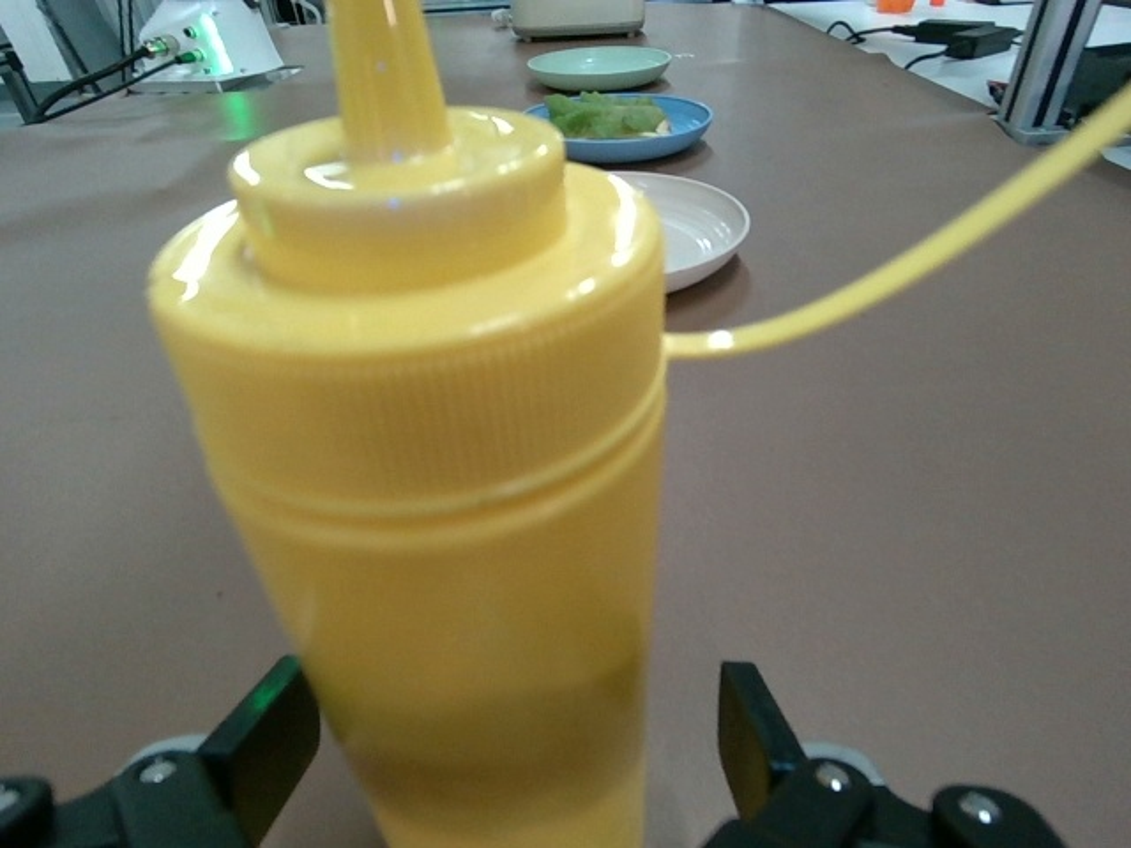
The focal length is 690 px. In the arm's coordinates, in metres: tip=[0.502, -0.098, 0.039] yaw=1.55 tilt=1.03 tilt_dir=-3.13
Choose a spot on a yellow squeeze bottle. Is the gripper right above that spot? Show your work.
Yellow squeeze bottle: pixel (414, 325)
Spot straight below the gripper: (524, 675)
Gap right in the picture ≈ -0.002 m
Gap up in the picture ≈ -0.023 m (measured parallel to the ground, though from here the point appears above the landing spot)
Picture right, in the arm's axes = (cos(yaw), sin(yaw)) = (cos(1.55), sin(1.55)) = (0.021, 1.000)
Picture up, in the arm's axes = (-sin(yaw), cos(yaw)) = (-1.000, 0.021)
Move = gap right × picture right + gap up × picture up = -0.002 × (0.021, 1.000) + (-0.023) × (-1.000, 0.021) = (0.023, -0.002) m
Target = tip + move = (0.502, -0.098) + (0.023, -0.002) = (0.525, -0.100) m
Distance to move = √(0.023² + (-0.002)²) = 0.023 m
Lined up (within 0.02 m)? 0.023 ≥ 0.02, so no
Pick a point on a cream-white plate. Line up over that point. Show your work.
Cream-white plate: pixel (704, 219)
Spot straight below the gripper: (524, 675)
Gap right in the picture ≈ 0.113 m
Gap up in the picture ≈ 0.382 m
Picture right, in the arm's axes = (cos(yaw), sin(yaw)) = (cos(1.55), sin(1.55)) = (0.021, 1.000)
Picture up, in the arm's axes = (-sin(yaw), cos(yaw)) = (-1.000, 0.021)
Move = gap right × picture right + gap up × picture up = 0.113 × (0.021, 1.000) + 0.382 × (-1.000, 0.021) = (-0.380, 0.121) m
Target = tip + move = (0.502, -0.098) + (-0.380, 0.121) = (0.122, 0.023) m
Distance to move = √((-0.380)² + 0.121²) = 0.399 m
Lined up before the move (within 0.02 m)? 0.399 ≥ 0.02, so no
